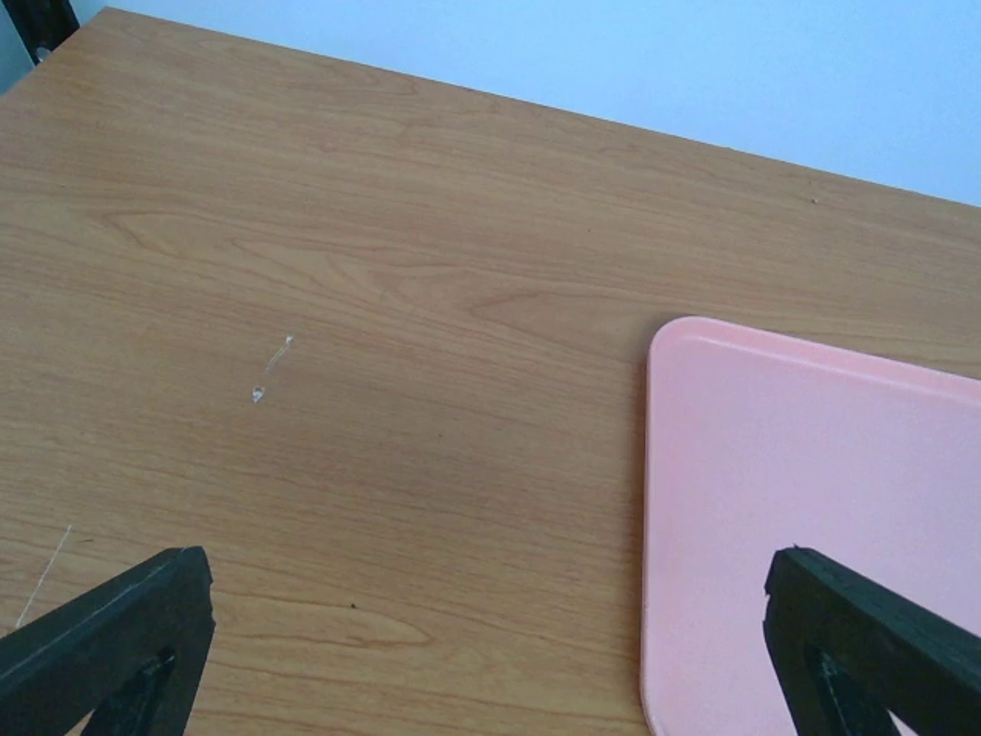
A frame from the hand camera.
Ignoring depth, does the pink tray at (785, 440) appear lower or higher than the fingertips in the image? The pink tray at (785, 440) is higher in the image.
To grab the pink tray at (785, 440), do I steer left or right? Right!
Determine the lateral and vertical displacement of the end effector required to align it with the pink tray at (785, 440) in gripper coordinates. Move the gripper 151 mm right and 88 mm down.
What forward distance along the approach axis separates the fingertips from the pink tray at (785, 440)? It's 189 mm.
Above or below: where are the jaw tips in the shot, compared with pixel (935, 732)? The jaw tips appear above pixel (935, 732) in the shot.
